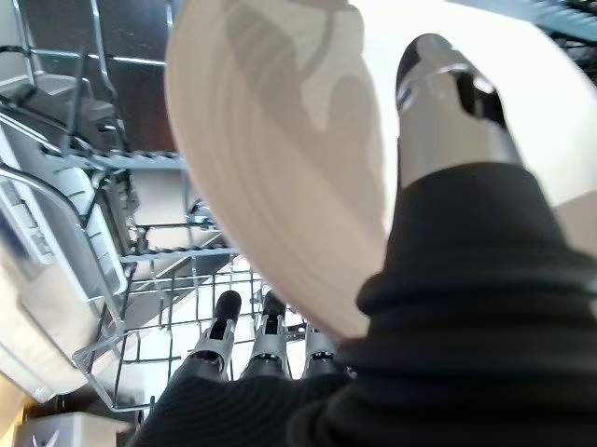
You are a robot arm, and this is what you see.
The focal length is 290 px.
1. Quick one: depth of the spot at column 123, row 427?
4.4 ft
